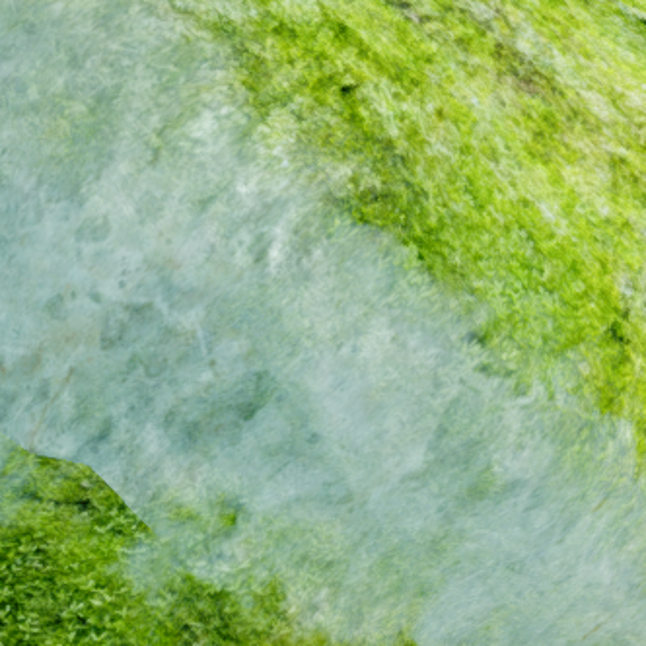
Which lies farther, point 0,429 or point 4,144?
point 0,429

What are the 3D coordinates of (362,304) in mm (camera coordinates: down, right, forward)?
(-24, 65, 1165)

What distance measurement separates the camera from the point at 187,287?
1131 mm

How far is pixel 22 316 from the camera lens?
1199 mm

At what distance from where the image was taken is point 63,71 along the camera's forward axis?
115 centimetres

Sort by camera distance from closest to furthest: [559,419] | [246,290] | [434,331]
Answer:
[246,290], [434,331], [559,419]

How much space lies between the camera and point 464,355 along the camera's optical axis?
1.22 meters

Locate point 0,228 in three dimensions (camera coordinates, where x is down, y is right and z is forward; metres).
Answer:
(-0.18, -0.62, 1.16)

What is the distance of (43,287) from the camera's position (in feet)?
3.83

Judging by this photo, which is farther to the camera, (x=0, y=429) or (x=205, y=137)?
(x=0, y=429)

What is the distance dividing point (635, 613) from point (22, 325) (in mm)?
1514

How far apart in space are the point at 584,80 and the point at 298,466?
4.24ft

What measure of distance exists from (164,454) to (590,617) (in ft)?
3.48

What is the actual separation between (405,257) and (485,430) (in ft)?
1.20

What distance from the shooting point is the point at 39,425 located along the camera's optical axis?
122cm

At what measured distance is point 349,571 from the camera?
4.14ft

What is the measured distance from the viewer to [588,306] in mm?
1404

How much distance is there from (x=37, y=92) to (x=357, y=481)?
0.93 m

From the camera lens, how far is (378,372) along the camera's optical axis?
46.1 inches

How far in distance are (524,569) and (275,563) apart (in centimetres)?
56

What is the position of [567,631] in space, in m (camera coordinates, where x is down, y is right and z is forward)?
(0.74, 0.57, 1.46)

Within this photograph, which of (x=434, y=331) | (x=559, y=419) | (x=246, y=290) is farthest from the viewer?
(x=559, y=419)

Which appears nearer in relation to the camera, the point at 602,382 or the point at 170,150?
the point at 170,150
